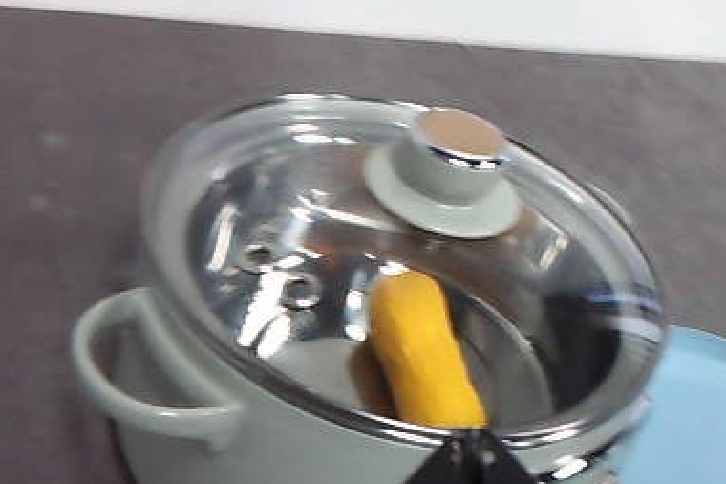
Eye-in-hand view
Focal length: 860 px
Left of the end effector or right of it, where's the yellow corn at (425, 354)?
left
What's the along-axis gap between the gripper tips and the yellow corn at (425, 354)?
10.5 in
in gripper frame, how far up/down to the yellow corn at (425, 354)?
4.3 in down
